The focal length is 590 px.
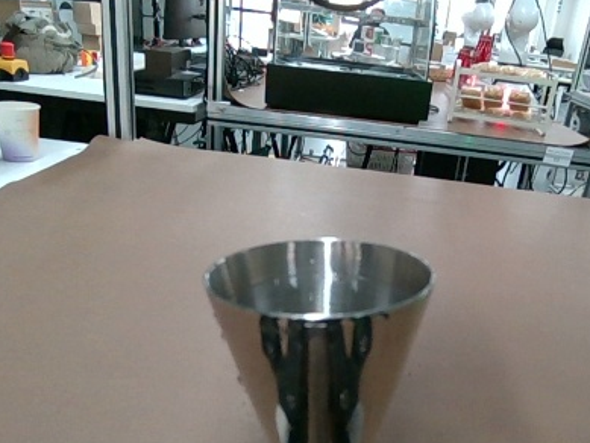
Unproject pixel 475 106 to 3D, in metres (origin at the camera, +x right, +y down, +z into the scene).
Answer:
(0.594, -0.377, 1.927)

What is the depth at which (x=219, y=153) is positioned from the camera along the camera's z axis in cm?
116.7

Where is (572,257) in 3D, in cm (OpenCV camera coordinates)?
(38.9, 4.8, 78.7)

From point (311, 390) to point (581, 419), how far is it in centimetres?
41.7

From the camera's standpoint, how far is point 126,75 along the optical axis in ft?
3.744

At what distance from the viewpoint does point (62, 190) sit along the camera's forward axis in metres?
0.884

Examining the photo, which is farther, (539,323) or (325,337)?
(539,323)

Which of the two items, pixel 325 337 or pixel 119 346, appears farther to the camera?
pixel 119 346

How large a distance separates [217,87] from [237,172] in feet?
2.584

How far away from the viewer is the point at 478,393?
0.460 meters

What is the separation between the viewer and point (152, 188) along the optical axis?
36.46 inches

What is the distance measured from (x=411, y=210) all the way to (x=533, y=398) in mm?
498

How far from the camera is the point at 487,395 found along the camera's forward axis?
458 mm

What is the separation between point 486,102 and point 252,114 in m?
0.768

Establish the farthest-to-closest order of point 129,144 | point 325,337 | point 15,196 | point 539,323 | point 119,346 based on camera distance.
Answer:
point 129,144
point 15,196
point 539,323
point 119,346
point 325,337

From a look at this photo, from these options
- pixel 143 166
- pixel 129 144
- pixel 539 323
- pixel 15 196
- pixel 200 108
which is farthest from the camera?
pixel 200 108

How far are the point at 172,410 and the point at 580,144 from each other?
63.19 inches

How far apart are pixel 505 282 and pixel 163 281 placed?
0.393m

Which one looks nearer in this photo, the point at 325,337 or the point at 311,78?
the point at 325,337

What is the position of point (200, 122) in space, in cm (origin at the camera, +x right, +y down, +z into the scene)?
(-27.1, -28.8, 181.1)

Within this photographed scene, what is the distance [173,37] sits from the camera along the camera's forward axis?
6.707ft

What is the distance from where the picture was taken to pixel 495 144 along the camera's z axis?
66.33 inches

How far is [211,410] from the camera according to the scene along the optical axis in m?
0.425
